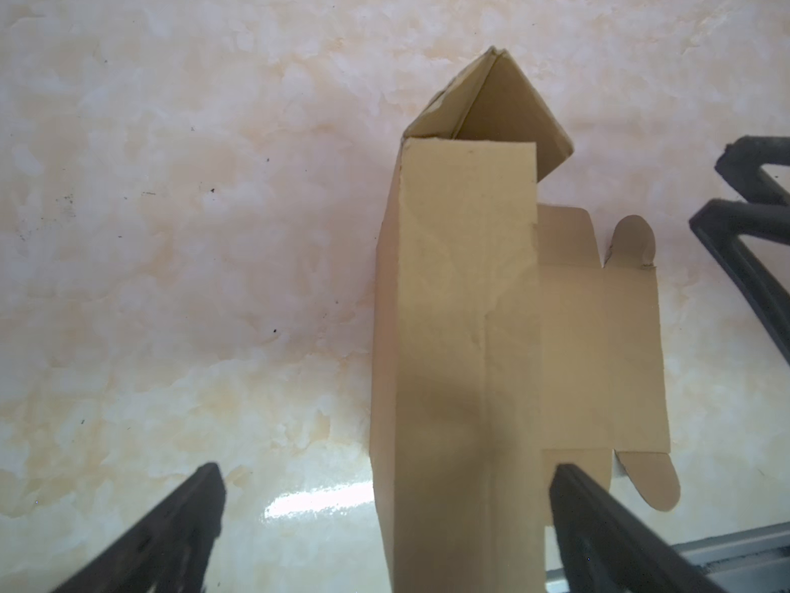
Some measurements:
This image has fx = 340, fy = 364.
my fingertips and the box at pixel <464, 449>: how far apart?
29 mm away.
